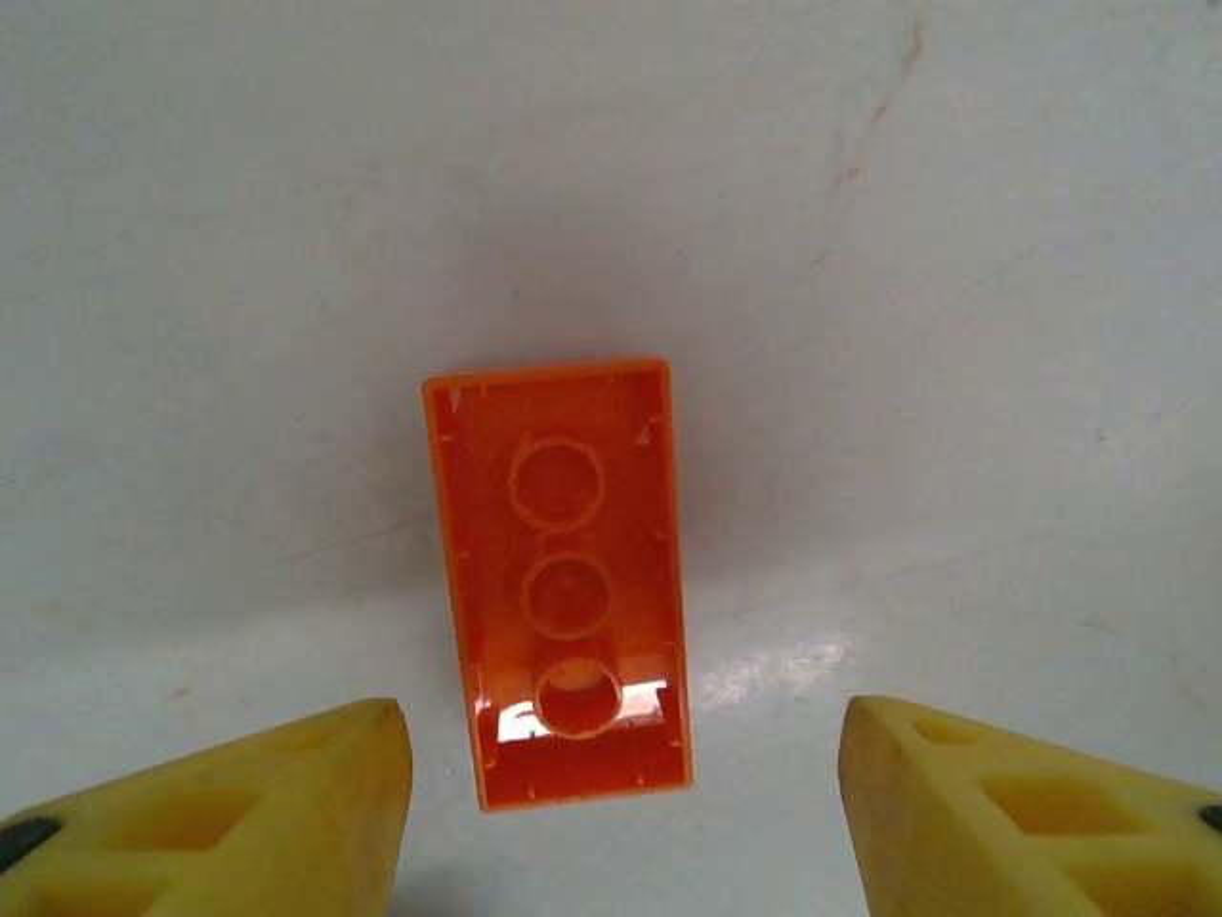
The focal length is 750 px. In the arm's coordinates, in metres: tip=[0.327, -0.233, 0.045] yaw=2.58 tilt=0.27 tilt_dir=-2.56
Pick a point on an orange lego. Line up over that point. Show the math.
Orange lego: pixel (564, 572)
Where the gripper would land: (612, 681)
Gap right in the picture ~ -0.007 m
Gap up in the picture ~ 0.017 m
Picture right, in the arm's axes = (cos(yaw), sin(yaw)) = (cos(2.58), sin(2.58)) = (-0.846, 0.533)
Picture up, in the arm's axes = (-sin(yaw), cos(yaw)) = (-0.533, -0.846)
Move = gap right * picture right + gap up * picture up = -0.007 * (-0.846, 0.533) + 0.017 * (-0.533, -0.846) = (-0.003, -0.018) m
New position = tip + move = (0.327, -0.233) + (-0.003, -0.018) = (0.324, -0.251) m
Length of the move = sqrt((-0.003)**2 + (-0.018)**2) = 0.018 m
Lined up before moving (within 0.02 m)? 0.018 < 0.02, so yes
